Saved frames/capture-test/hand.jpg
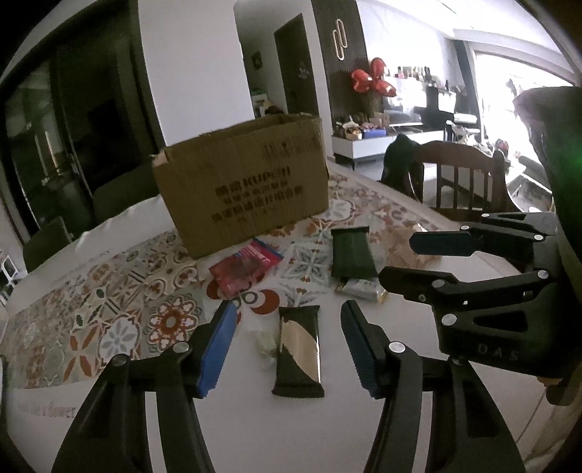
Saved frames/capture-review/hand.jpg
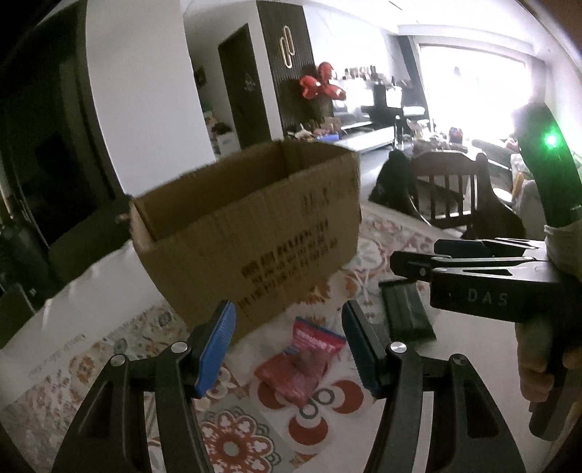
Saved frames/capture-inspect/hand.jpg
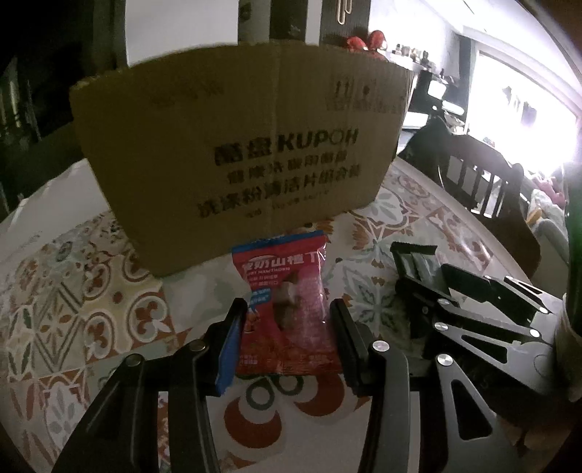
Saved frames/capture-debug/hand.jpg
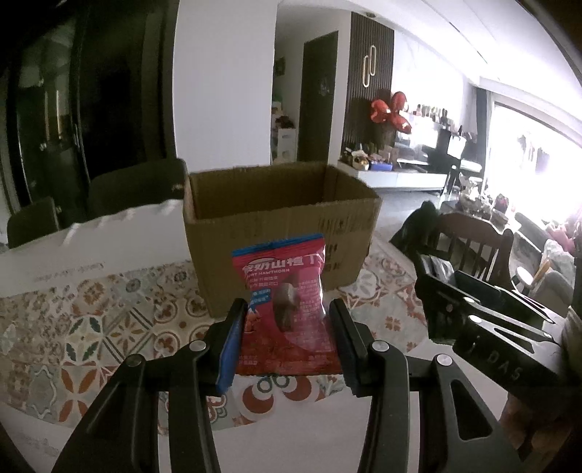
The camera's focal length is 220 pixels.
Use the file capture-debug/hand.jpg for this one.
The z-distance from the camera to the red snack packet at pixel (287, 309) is 105 millimetres.
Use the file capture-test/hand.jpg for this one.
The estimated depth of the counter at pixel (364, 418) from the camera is 124 millimetres.
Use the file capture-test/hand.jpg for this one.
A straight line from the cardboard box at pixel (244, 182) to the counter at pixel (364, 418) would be 280 millimetres long.
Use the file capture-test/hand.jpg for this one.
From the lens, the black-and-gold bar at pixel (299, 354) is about 167 millimetres away.
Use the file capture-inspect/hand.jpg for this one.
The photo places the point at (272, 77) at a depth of 87 millimetres.
